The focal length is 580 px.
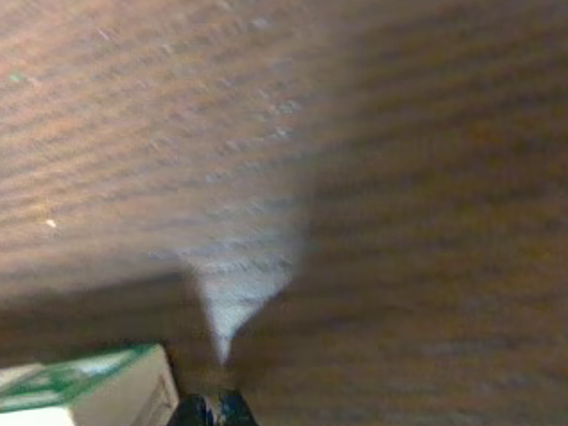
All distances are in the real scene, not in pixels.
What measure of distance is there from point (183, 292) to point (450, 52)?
0.057m

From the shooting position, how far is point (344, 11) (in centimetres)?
8.8

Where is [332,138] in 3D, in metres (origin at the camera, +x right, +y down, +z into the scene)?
(0.007, -0.011, 0.090)

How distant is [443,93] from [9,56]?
7.9 cm

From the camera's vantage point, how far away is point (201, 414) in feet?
0.269

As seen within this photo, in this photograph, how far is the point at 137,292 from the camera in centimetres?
10.4

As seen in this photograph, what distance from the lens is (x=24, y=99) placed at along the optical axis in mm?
107

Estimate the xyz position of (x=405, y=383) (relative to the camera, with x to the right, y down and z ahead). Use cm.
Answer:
(1.8, 2.6, 9.1)

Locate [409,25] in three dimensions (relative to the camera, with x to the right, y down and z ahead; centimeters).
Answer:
(1.7, -2.6, 8.5)

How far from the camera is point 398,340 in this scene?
9.1 centimetres

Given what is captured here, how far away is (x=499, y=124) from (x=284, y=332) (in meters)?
0.045

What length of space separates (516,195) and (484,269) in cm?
1.1

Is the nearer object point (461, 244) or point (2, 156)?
point (461, 244)

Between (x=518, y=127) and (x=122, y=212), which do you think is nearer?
(x=518, y=127)

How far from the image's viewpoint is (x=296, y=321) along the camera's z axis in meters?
0.095

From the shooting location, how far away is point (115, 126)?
10.2cm

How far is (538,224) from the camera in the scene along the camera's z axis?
3.29 inches

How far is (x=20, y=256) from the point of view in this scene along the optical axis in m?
0.112

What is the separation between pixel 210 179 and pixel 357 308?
32 millimetres
